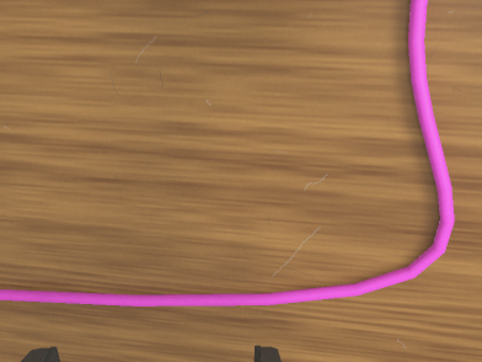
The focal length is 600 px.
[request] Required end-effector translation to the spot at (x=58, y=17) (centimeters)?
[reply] 5 cm left, then 5 cm up, then 11 cm forward
